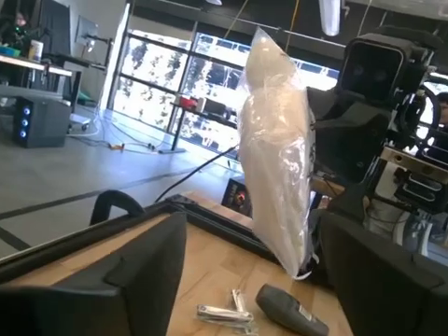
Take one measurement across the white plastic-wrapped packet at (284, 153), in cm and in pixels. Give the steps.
Real span ≈ 3.0 cm
Edge pixels: (240, 153), (310, 153)
Span in pixels = 310 - 240 = 70 px
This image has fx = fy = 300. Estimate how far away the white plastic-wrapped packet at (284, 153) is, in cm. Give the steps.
Distance = focal length · real span / span in pixels = 300 · 3.0 / 70 = 12.9 cm
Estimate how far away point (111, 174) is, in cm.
321.7
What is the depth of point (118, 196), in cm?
59.9
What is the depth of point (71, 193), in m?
2.488
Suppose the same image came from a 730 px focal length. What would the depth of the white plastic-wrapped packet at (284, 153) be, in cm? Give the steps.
Distance = focal length · real span / span in pixels = 730 · 3.0 / 70 = 31.3 cm
